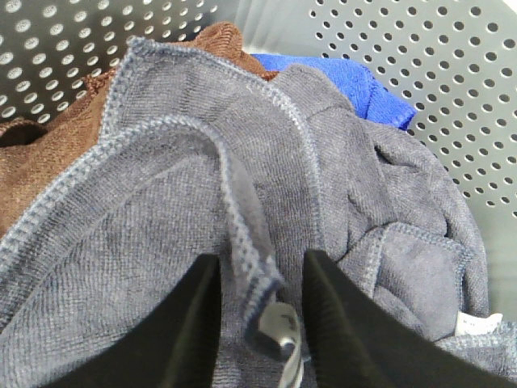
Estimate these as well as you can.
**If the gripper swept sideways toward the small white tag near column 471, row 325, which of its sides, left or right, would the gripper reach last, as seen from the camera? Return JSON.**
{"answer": "right"}

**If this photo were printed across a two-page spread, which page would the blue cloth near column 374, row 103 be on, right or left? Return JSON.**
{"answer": "right"}

